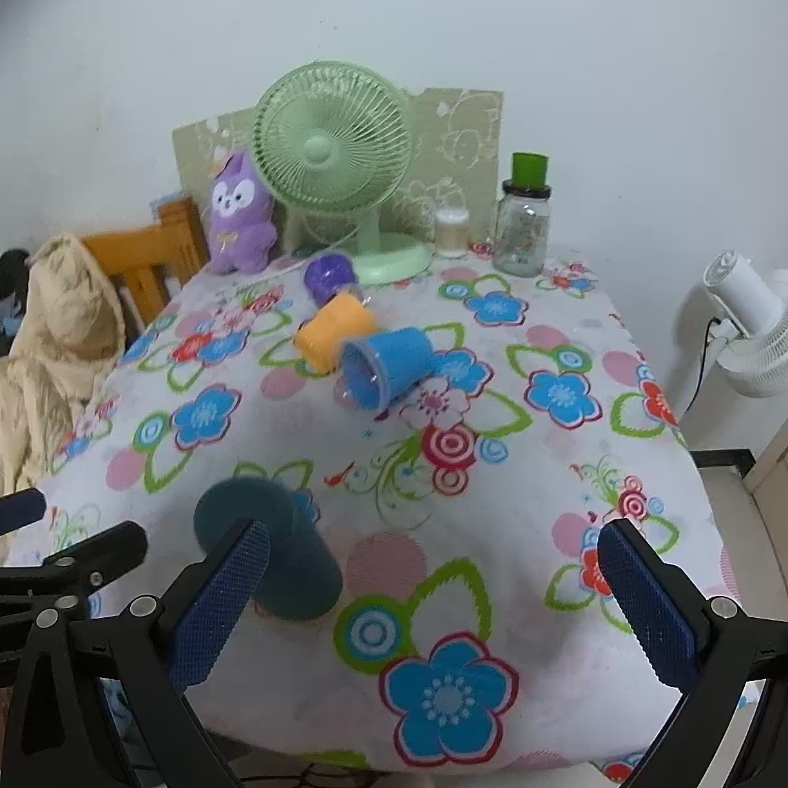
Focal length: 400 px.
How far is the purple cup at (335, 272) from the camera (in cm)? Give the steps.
Real span ≈ 6.7 cm
Edges: (306, 289), (352, 263)
Span in pixels = √((352 - 306)² + (289 - 263)²) = 53 px
Distance = focal length · real span / span in pixels = 400 · 6.7 / 53 = 50.6 cm
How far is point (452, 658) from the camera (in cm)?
22.0
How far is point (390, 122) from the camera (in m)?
0.369
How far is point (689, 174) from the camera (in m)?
0.541
